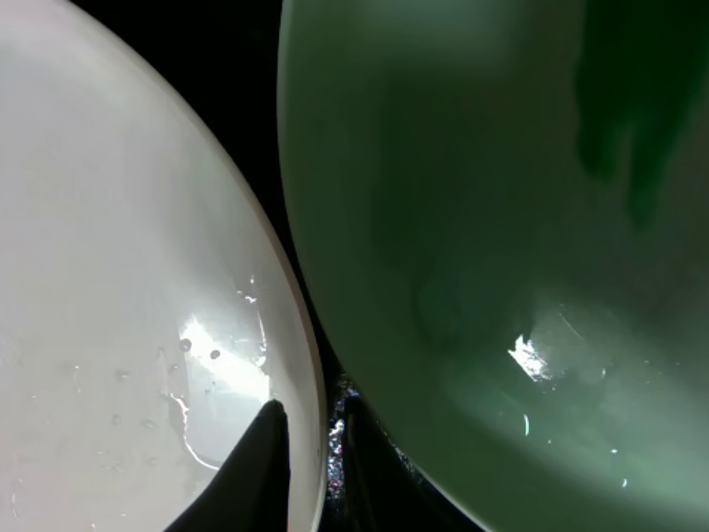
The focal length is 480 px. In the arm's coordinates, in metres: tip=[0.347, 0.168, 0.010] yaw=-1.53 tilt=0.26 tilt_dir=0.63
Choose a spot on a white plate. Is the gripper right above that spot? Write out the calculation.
White plate: at (59, 246)
Going straight down, the gripper lands at: (308, 426)
Offset right in the image ~ -0.057 m
Offset up in the image ~ 0.035 m
Image right, in the arm's axes = (cos(yaw), sin(yaw)) = (cos(-1.53), sin(-1.53)) = (0.041, -0.999)
Image up, in the arm's axes = (-sin(yaw), cos(yaw)) = (0.999, 0.041)
Move = offset right * image right + offset up * image up = -0.057 * (0.041, -0.999) + 0.035 * (0.999, 0.041) = (0.033, 0.058) m
Goal = tip + move = (0.347, 0.168) + (0.033, 0.058) = (0.380, 0.226) m
Distance to move = sqrt(0.033**2 + 0.058**2) = 0.067 m
Lined up (within 0.02 m)? 0.067 >= 0.02, so no
